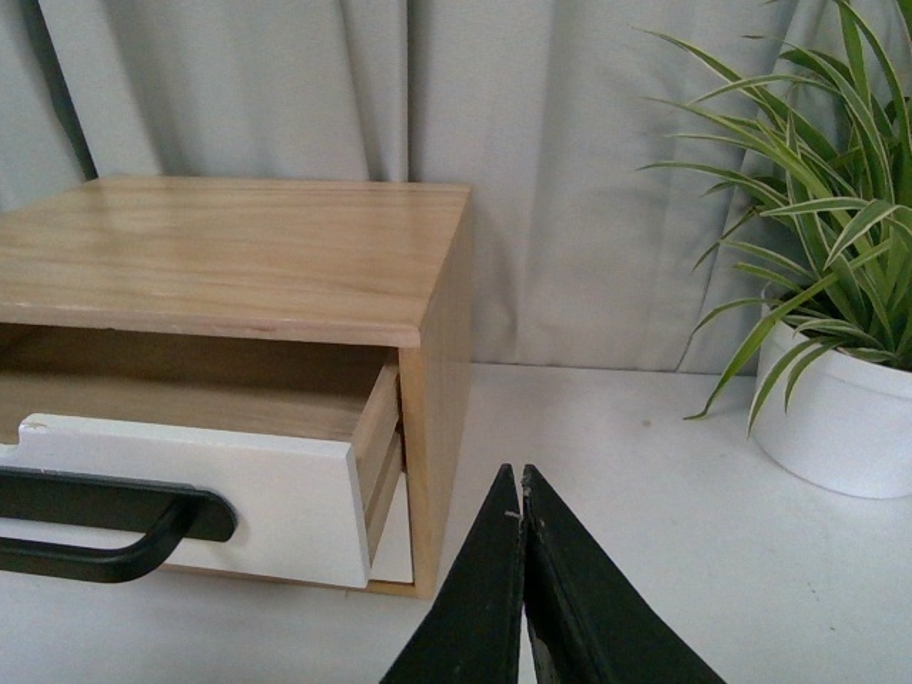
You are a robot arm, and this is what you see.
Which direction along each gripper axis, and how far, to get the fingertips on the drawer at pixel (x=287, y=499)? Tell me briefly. Move 7.7 cm to the left, 9.7 cm down and 9.1 cm forward.
